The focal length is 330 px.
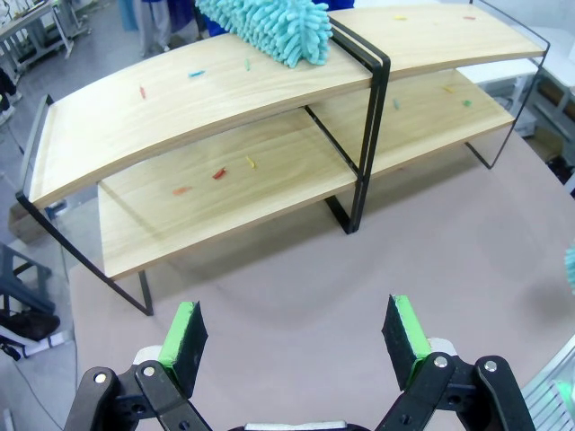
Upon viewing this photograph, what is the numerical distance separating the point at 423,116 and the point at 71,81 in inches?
134.13

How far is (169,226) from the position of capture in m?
0.456

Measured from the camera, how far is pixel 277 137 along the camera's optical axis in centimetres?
54.2

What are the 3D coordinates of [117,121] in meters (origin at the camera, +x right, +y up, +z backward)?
(-0.190, 0.110, -0.319)

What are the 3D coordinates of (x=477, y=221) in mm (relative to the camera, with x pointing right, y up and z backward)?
(403, -2, -612)

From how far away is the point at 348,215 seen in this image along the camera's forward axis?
2.071ft

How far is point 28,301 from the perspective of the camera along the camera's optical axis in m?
1.212

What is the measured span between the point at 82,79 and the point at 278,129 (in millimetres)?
3079

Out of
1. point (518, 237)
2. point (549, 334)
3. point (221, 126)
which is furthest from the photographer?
point (518, 237)

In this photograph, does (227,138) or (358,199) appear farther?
(227,138)

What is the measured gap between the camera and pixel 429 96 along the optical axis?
23.12 inches

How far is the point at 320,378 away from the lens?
1.576ft

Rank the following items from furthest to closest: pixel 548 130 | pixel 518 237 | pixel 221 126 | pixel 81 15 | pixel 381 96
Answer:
1. pixel 81 15
2. pixel 548 130
3. pixel 518 237
4. pixel 381 96
5. pixel 221 126

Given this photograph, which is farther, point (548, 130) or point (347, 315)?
point (548, 130)

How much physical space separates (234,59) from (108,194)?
0.315 m

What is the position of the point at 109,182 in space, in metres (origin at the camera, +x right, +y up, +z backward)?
(-0.315, 0.066, -0.515)

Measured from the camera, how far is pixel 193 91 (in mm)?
334

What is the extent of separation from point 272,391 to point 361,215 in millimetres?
345

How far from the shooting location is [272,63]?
0.352 m

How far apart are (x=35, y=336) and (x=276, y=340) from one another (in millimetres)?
1485

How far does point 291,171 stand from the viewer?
0.498 m

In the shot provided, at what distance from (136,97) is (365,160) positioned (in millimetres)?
313
